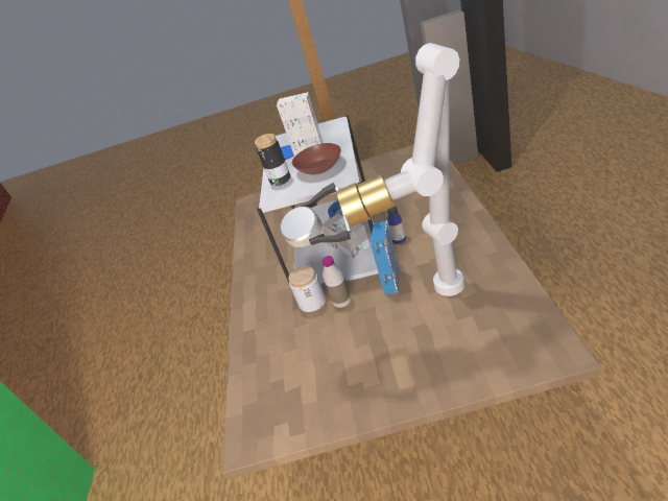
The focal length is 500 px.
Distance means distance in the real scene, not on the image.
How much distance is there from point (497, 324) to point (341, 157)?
1.972 feet

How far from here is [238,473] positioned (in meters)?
1.08

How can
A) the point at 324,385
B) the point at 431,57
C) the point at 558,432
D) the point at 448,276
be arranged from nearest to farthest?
1. the point at 431,57
2. the point at 324,385
3. the point at 448,276
4. the point at 558,432

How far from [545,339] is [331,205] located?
2.781 ft

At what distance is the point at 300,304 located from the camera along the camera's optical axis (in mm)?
1377

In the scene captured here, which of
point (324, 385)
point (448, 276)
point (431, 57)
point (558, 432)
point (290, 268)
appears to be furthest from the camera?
point (558, 432)

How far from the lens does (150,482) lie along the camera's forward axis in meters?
2.17

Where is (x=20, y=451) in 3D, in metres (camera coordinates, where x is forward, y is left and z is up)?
(1.896, 1.189, -0.761)

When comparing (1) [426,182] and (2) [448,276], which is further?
(2) [448,276]

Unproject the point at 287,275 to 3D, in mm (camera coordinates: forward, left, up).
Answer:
(1417, 132, -69)

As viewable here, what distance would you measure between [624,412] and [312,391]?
135.3cm

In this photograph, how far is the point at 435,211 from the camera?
1160 millimetres

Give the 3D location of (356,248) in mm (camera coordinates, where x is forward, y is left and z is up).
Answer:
(1494, -67, 5)

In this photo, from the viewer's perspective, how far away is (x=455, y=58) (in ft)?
3.16

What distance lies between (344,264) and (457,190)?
0.48m

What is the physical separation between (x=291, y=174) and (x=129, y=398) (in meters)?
1.81

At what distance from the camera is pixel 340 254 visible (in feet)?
5.03

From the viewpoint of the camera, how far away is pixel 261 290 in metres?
1.52

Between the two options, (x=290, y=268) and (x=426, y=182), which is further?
(x=290, y=268)

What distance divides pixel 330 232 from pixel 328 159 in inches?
9.38

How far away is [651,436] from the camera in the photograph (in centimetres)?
177.4

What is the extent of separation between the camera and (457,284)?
4.191 ft
